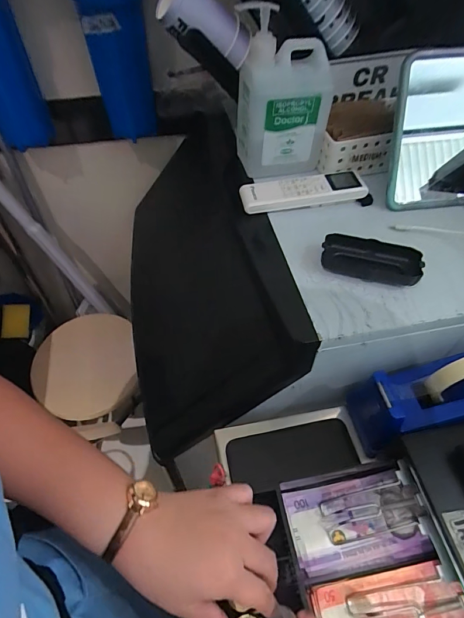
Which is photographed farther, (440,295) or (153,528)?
(440,295)

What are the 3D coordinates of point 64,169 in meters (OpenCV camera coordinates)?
(-0.401, -0.334, 0.888)

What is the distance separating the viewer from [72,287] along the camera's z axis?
1045mm

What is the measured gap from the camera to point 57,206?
1001 mm

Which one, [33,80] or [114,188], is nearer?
[33,80]

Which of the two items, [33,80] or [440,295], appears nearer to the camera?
[440,295]

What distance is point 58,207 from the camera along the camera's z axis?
100.7 cm

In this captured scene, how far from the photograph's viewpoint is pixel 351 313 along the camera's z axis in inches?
16.26

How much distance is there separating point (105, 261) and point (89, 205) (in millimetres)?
253

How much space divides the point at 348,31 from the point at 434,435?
581mm

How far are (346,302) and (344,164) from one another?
26.6cm

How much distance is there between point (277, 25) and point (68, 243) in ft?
2.442

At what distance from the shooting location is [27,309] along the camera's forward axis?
1.061 metres

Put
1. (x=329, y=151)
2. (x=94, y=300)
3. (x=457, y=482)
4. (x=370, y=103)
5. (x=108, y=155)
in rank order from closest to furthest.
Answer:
(x=457, y=482)
(x=329, y=151)
(x=370, y=103)
(x=108, y=155)
(x=94, y=300)

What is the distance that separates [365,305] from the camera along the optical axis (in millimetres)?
425

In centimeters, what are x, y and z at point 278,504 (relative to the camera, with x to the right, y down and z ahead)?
(4.5, 18.6, 35.6)

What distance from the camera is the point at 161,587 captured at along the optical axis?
263mm

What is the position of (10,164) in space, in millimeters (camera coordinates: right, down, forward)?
(-489, -321, 821)

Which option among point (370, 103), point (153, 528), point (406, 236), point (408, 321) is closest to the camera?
point (153, 528)

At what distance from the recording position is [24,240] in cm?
90.0

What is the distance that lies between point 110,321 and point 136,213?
0.320 meters

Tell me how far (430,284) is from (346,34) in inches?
16.26

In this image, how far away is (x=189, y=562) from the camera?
0.865ft
